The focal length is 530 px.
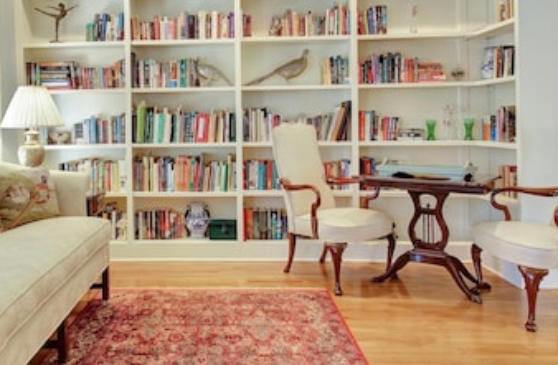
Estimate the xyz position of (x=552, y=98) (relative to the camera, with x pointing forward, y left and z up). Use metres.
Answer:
(3.79, -1.77, 0.57)

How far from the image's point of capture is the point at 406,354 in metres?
2.71

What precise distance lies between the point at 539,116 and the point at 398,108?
1.07 meters

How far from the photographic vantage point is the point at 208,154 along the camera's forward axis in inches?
175

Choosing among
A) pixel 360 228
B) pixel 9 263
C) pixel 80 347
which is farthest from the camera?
pixel 360 228

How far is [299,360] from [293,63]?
256cm

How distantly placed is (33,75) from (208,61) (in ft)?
4.79

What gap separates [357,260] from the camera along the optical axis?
4.42 m

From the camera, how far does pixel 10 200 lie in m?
2.82

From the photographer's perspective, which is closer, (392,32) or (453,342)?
(453,342)

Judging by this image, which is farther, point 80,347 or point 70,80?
point 70,80

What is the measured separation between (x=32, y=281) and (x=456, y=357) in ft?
6.40

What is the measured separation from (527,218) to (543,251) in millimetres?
814

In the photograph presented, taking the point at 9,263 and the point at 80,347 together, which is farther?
the point at 80,347

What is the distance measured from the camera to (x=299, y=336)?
285 centimetres

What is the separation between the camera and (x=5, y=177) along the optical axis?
2.85m

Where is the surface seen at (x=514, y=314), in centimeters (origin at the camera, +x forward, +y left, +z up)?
(334, -130, -73)

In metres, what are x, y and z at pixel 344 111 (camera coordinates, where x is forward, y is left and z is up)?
(4.30, -0.50, 0.57)

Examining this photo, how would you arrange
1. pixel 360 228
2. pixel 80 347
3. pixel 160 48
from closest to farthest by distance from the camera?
pixel 80 347 → pixel 360 228 → pixel 160 48

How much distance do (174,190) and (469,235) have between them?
2.43 metres

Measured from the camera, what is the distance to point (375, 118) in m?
4.42

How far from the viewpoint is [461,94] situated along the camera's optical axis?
15.0 feet

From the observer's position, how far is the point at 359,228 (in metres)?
3.59
